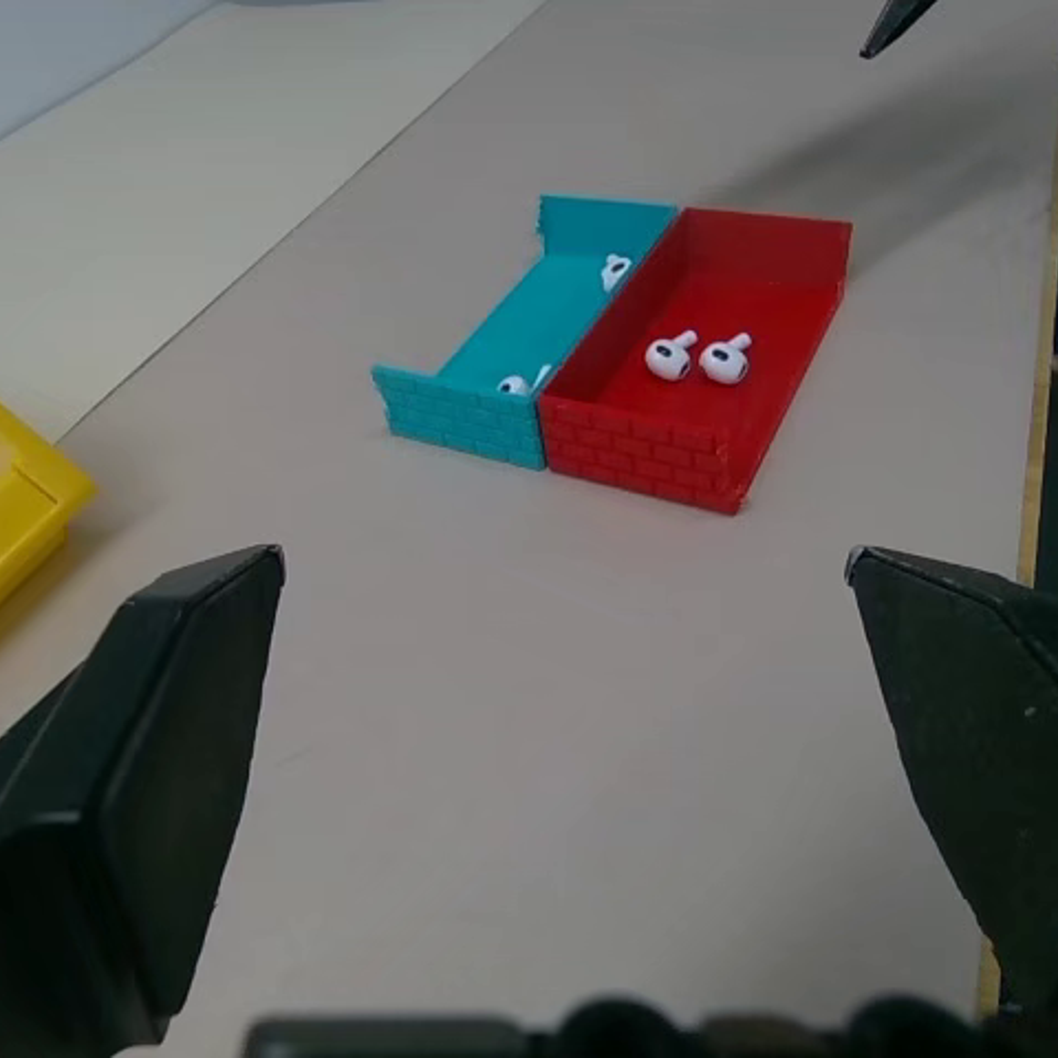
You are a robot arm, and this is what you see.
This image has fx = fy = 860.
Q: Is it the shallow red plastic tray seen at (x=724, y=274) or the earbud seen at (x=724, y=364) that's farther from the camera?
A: It would be the shallow red plastic tray.
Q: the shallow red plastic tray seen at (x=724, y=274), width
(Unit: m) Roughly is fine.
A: Looks like 0.08 metres.
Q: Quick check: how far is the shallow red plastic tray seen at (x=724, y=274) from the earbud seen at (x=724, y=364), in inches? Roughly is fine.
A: Estimated: 3 inches.
